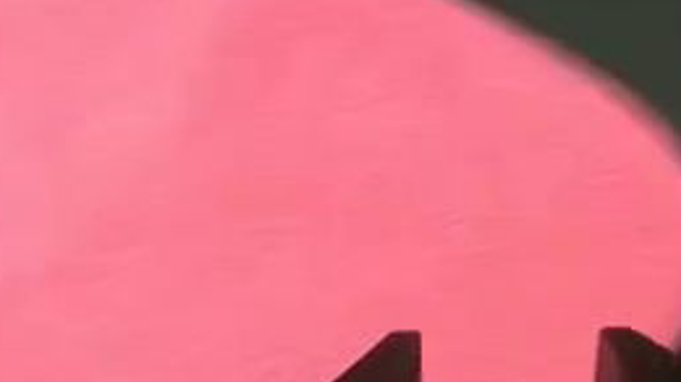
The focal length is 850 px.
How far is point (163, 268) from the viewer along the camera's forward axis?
197 mm

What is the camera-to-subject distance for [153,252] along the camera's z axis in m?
0.20

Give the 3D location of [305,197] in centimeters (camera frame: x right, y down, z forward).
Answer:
(-0.7, 0.2, 18.8)

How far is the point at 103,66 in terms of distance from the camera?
220 mm

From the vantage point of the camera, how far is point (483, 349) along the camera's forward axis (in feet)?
0.54

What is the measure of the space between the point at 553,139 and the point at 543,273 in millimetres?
28

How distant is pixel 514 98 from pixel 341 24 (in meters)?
0.05

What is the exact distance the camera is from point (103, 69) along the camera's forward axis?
22.0 centimetres

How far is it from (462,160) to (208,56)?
0.07 metres

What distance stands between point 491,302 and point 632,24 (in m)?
0.06

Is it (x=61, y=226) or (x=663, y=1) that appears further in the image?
(x=61, y=226)

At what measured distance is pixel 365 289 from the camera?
176 mm

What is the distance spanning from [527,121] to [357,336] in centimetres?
5.6

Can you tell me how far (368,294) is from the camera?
6.92 inches

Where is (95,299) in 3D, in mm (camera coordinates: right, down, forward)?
(-56, 25, 202)

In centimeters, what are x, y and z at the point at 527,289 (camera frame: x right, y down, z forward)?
(3.7, 1.9, 16.3)

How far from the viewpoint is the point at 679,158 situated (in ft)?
0.52

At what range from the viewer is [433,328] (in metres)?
0.17
